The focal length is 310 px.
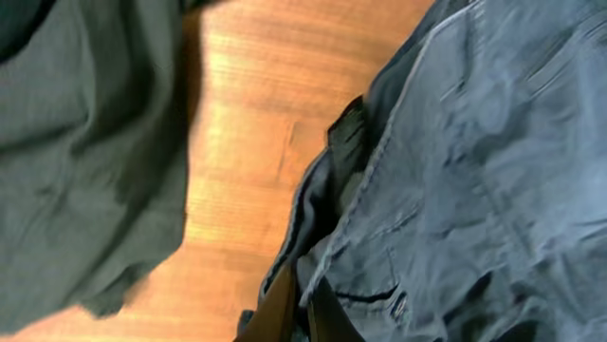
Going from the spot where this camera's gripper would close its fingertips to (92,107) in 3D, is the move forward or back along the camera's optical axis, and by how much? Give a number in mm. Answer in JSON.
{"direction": "forward", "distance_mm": 39}

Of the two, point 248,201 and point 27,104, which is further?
point 248,201

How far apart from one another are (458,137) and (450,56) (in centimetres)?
5.7

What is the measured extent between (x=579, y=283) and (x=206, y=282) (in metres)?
0.321

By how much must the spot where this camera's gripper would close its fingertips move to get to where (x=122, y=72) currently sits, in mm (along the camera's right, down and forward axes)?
(-86, -81, 51)

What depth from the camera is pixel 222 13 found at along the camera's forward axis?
0.611 ft

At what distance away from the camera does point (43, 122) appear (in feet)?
0.432

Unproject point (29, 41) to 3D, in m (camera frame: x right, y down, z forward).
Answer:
(-0.117, -0.056, 0.130)

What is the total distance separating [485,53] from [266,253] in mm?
210

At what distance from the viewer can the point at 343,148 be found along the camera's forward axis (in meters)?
0.204

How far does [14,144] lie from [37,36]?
48mm

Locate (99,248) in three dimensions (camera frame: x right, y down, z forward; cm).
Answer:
(-12.0, 4.5, 17.8)

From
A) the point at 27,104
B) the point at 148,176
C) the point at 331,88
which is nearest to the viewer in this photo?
the point at 27,104

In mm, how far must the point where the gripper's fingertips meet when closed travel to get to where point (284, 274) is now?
13

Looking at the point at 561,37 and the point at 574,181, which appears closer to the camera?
the point at 561,37

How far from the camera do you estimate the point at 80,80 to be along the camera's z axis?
130mm

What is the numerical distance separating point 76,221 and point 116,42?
100mm

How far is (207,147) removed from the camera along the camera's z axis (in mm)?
205

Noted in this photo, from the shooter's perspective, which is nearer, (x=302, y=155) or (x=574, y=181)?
(x=302, y=155)

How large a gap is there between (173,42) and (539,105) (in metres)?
0.252

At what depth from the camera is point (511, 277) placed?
261 mm

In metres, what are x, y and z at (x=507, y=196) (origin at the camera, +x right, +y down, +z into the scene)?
(0.163, 0.020, 0.244)

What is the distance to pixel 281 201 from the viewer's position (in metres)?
0.222

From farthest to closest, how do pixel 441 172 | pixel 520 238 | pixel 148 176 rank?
pixel 520 238 → pixel 441 172 → pixel 148 176

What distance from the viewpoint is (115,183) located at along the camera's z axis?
160 millimetres

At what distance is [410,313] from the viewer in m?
0.234

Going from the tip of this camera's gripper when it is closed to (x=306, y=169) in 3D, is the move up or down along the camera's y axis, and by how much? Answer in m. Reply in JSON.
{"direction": "up", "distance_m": 0.035}
